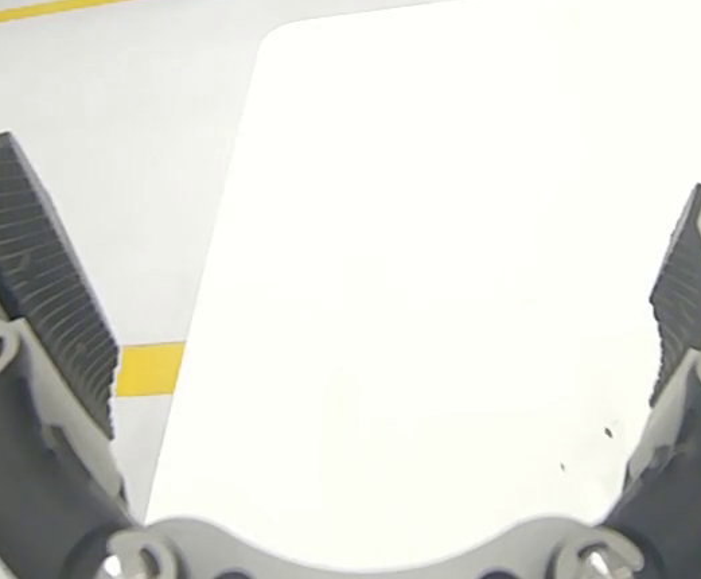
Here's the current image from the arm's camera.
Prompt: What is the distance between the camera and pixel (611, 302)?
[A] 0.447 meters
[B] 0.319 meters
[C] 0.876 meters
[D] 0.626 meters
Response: [B]

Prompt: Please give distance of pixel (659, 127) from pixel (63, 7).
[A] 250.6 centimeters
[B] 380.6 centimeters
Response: [A]

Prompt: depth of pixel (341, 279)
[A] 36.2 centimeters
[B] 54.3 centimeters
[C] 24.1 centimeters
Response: [A]

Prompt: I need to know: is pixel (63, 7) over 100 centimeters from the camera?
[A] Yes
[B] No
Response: [A]

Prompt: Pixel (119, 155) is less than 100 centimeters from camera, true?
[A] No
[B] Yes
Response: [A]

